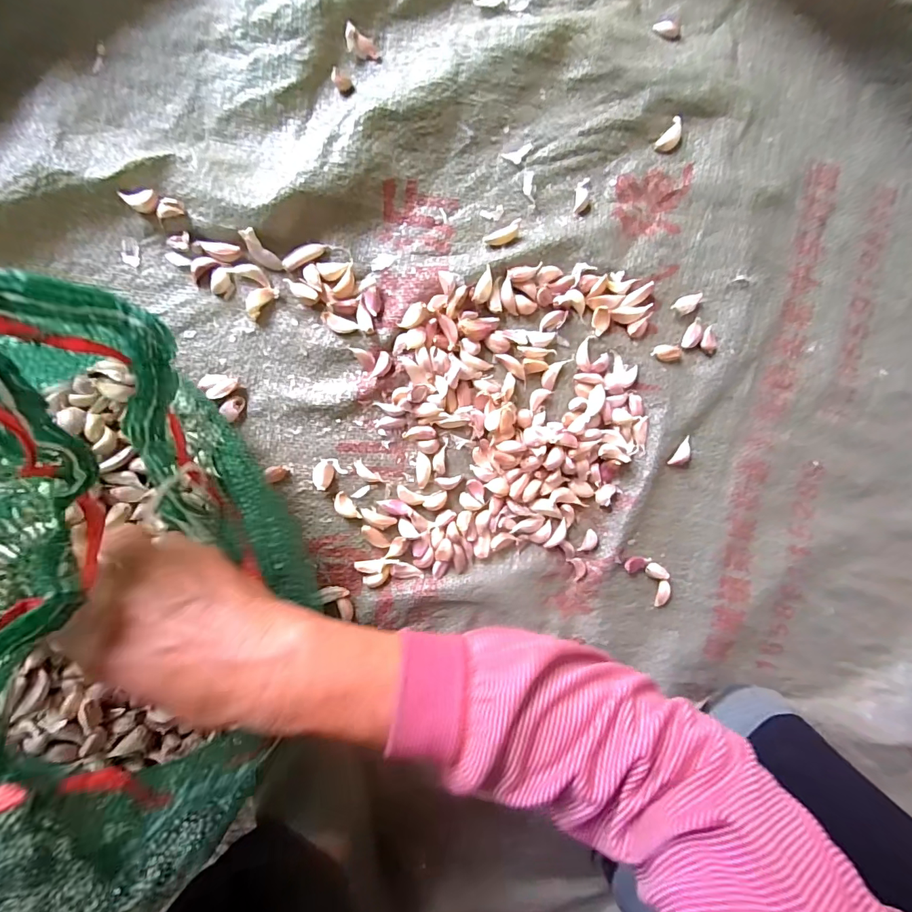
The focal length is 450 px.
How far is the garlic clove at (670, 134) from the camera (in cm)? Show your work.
Edge pixels: (681, 118), (656, 152)
Real span ≈ 3.3 cm
Apparent span = sqrt((681 - 656)^2 + (152 - 118)^2) = 42 px
Depth = focal length * real span / apparent span = 450 * 3.3 / 42 = 35.4 cm
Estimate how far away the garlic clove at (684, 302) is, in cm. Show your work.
Edge pixels: (670, 308), (702, 299)
Real span ≈ 2.7 cm
Apparent span = sqrt((702 - 670)^2 + (308 - 299)^2) = 33 px
Depth = focal length * real span / apparent span = 450 * 2.7 / 33 = 36.8 cm
